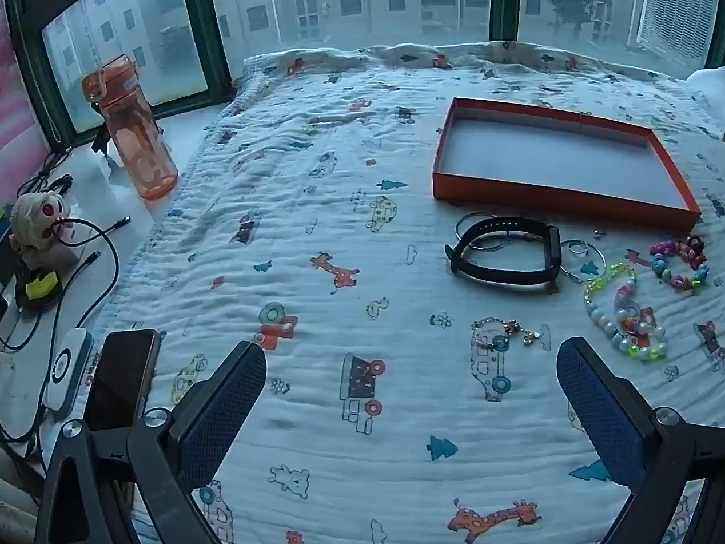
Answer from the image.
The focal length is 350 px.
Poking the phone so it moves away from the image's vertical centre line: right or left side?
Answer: right
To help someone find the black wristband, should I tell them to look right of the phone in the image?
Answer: yes
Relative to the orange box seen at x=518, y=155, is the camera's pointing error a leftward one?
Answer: yes
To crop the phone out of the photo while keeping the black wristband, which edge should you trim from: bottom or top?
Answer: bottom
